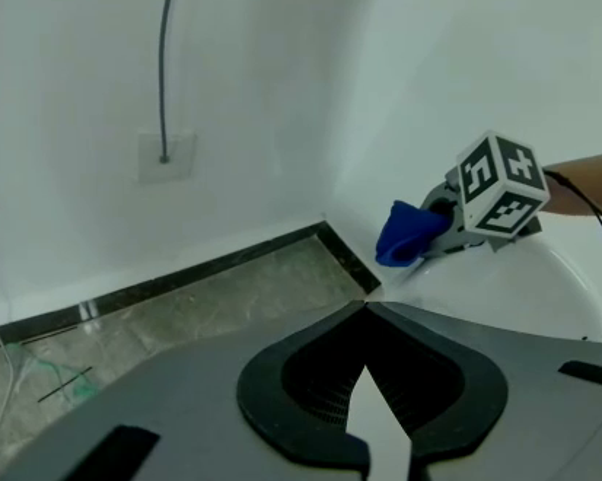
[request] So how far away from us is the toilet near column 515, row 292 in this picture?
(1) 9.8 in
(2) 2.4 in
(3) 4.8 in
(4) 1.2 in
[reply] (1)
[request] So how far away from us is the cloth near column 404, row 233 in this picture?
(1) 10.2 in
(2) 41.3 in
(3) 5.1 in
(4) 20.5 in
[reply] (1)
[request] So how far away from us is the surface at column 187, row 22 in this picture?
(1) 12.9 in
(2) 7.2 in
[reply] (2)
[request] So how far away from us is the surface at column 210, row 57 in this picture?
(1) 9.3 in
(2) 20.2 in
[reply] (1)
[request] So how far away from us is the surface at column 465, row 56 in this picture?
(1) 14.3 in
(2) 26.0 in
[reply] (1)
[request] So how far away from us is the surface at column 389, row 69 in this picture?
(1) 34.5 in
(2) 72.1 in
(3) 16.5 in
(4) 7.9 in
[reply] (3)
